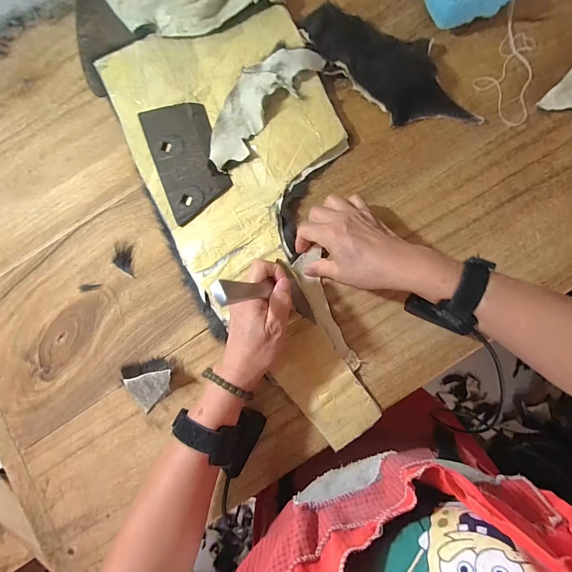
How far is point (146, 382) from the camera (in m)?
0.389
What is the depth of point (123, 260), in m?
0.418
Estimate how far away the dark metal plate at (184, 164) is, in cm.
43.1
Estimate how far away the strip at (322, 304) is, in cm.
39.2
